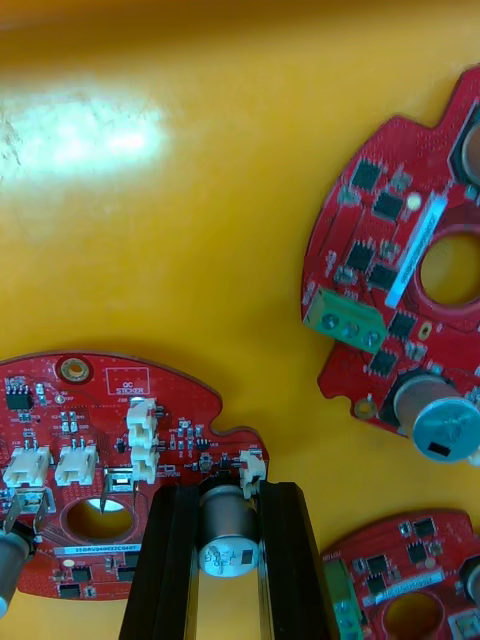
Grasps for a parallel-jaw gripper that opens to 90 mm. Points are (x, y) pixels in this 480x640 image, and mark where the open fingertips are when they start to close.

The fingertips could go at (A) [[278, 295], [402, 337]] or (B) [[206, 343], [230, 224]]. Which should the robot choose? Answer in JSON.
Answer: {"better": "A", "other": "misses"}

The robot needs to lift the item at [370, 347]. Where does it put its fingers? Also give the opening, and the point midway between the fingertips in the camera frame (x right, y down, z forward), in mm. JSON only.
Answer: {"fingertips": [[319, 373], [364, 250]], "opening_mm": 32, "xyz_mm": [27, 1, 96]}

